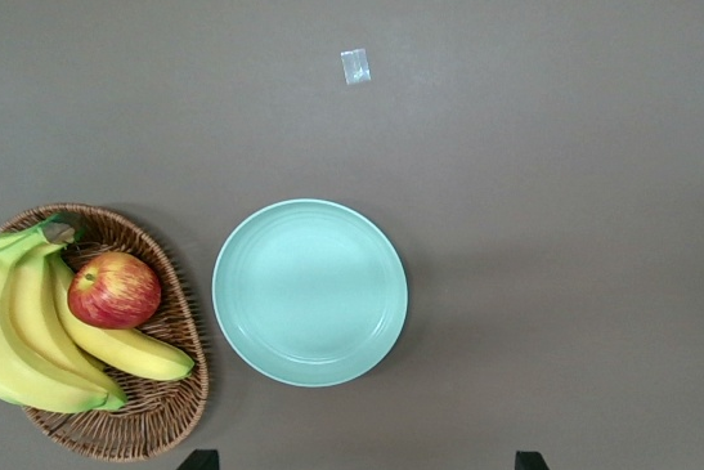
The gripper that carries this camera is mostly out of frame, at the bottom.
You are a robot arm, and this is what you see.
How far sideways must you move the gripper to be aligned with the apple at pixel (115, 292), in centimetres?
left: 25.2 centimetres

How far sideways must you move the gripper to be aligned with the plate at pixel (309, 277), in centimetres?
left: 8.6 centimetres

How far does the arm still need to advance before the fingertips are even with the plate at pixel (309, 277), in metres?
0.364 metres

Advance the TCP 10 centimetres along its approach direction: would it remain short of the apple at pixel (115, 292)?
yep

